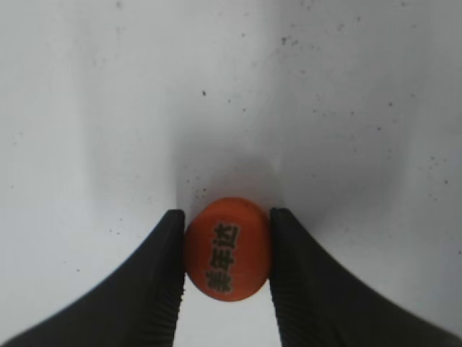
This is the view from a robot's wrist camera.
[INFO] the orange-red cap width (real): 26mm
